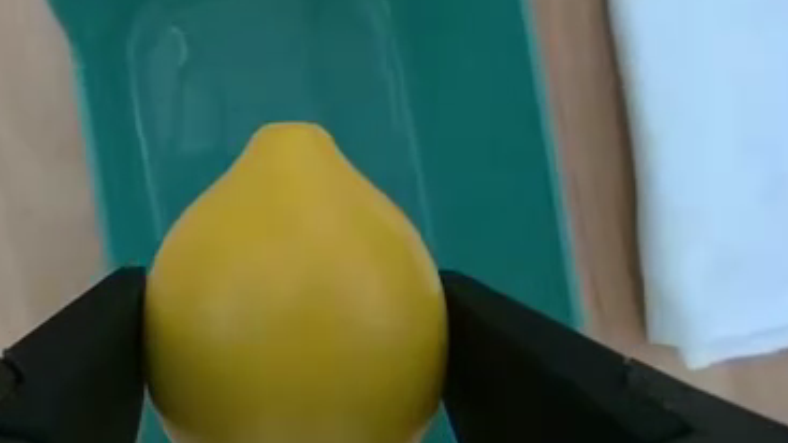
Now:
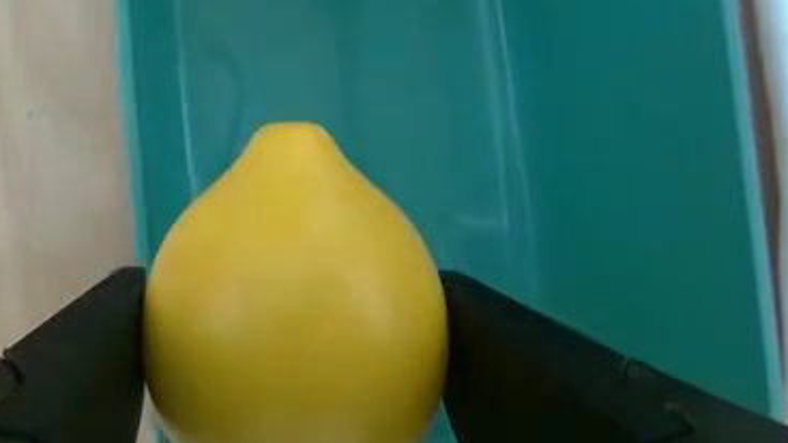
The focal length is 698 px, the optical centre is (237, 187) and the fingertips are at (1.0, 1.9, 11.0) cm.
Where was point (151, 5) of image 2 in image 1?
[106, 63]
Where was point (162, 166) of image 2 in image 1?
[124, 188]
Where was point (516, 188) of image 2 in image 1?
[416, 189]
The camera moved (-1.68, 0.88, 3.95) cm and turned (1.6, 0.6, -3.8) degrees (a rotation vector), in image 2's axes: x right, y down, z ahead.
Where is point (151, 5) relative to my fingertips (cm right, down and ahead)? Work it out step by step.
In image 1: (106, 63)
Lens distortion: small
Corrected for the turn = (106, 63) rotated by (-1.6, -0.6, 3.8) degrees = (107, 74)
Shift in y = 74 − 5 = 69 px
Pixels from centre = 74 − 187 = -113 px
Depth = (focal length × move down − pixels from centre × move ahead) / shift = (698 × 0.88 − (-113) × 3.95) / 69 = (614.24 − (-446.35)) / 69 = 1060.59 / 69 = 15.4 cm
Right of the camera = (x − centre x) × depth / focal length = (151 − 237) × 15.4 / 698 = -1.9 cm
Down from the camera = (y − centre y) × depth / focal length = (5 − 187) × 15.4 / 698 = -4.0 cm
Offset = (right, down, depth) − fingertips = (-1.9, -4.0, 15.4) − (1.0, 1.9, 11.0) = (-2.9, -5.9, 4.4) cm
If I closed now, would that point be between the fingertips? no
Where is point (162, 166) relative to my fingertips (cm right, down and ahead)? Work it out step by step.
In image 1: (124, 188)
Lens distortion: small
Corrected for the turn = (124, 188) rotated by (-1.6, -0.6, 3.8) degrees = (116, 200)
Shift in x = 116 − 162 = -46 px
Pixels from centre = 116 − 237 = -121 px
Depth = (focal length × move right − pixels from centre × move ahead) / shift = (698 × (-1.68) − (-121) × 3.95) / (-46) = (-1172.64 − (-477.95)) / (-46) = -694.69 / (-46) = 15.1 cm
Right of the camera = (x − centre x) × depth / focal length = (162 − 237) × 15.1 / 698 = -1.6 cm
Down from the camera = (y − centre y) × depth / focal length = (166 − 187) × 15.1 / 698 = -0.5 cm
Offset = (right, down, depth) − fingertips = (-1.6, -0.5, 15.1) − (1.0, 1.9, 11.0) = (-2.6, -2.4, 4.1) cm
If I closed now, would that point be between the fingertips? no
